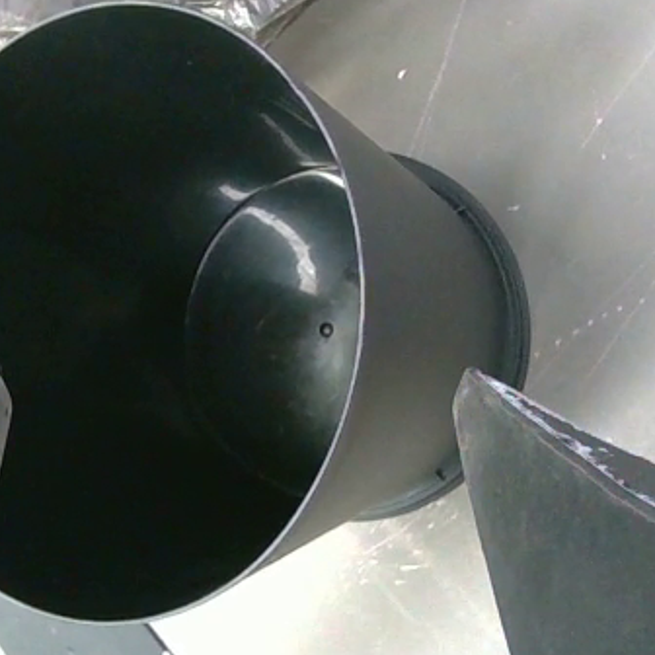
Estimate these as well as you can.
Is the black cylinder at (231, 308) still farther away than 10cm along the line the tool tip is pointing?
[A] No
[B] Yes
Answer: B
